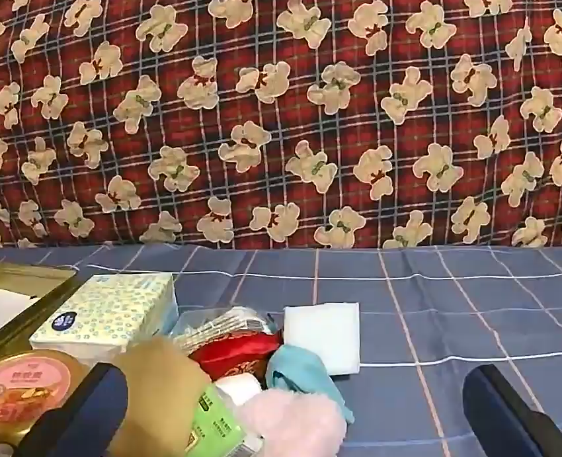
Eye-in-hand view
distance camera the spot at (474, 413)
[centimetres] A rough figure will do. 9 cm.
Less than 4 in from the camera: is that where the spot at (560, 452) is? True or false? True.
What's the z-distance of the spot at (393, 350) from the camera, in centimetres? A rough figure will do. 34 cm.
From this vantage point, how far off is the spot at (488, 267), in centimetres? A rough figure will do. 51 cm.
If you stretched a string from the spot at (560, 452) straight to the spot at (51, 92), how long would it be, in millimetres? 682 mm.
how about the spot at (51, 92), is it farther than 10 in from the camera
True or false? True.
